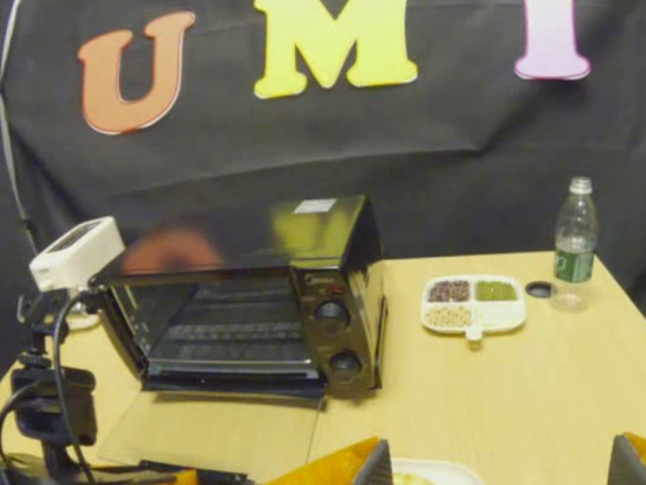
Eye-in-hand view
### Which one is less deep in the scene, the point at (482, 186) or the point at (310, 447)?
The point at (310, 447)

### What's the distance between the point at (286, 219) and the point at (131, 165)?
615 mm

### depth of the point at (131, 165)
986 mm

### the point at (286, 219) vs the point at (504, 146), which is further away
The point at (504, 146)

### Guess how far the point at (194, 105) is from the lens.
942 mm

